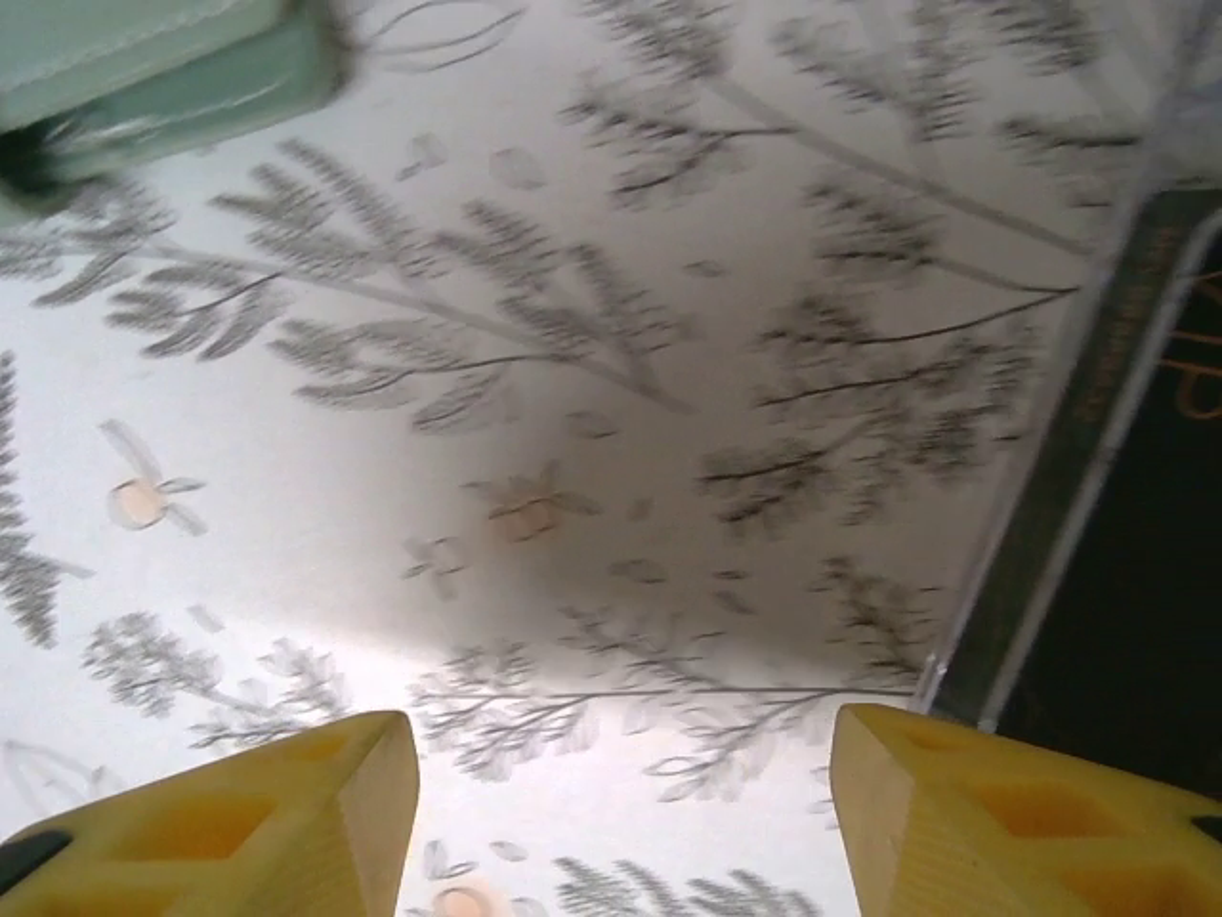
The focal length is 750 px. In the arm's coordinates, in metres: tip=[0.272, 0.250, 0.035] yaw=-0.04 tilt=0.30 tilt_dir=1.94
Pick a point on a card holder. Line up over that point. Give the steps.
Card holder: at (153, 67)
Going straight down, the gripper lands at: (642, 664)
Offset right in the picture ≈ -0.061 m
Offset up in the picture ≈ 0.087 m
Picture right, in the arm's axes = (cos(yaw), sin(yaw)) = (cos(-0.04), sin(-0.04)) = (0.999, -0.040)
Picture up, in the arm's axes = (-sin(yaw), cos(yaw)) = (0.040, 0.999)
Move = offset right × picture right + offset up × picture up = -0.061 × (0.999, -0.040) + 0.087 × (0.040, 0.999) = (-0.057, 0.089) m
Goal = tip + move = (0.272, 0.250) + (-0.057, 0.089) = (0.215, 0.339) m
Length of the move = √((-0.057)² + 0.089²) = 0.106 m
Lined up already (within 0.02 m)? 0.106 ≥ 0.02, so no
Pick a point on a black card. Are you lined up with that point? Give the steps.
Black card: at (1154, 574)
Going straight down, the gripper lands at: (642, 664)
Offset right in the picture ≈ 0.073 m
Offset up in the picture ≈ 0.016 m
Picture right, in the arm's axes = (cos(yaw), sin(yaw)) = (cos(-0.04), sin(-0.04)) = (0.999, -0.040)
Picture up, in the arm's axes = (-sin(yaw), cos(yaw)) = (0.040, 0.999)
Move = offset right × picture right + offset up × picture up = 0.073 × (0.999, -0.040) + 0.016 × (0.040, 0.999) = (0.074, 0.013) m
Goal = tip + move = (0.272, 0.250) + (0.074, 0.013) = (0.346, 0.263) m
Length of the move = √(0.074² + 0.013²) = 0.075 m
Lined up (within 0.02 m)? 0.075 ≥ 0.02, so no
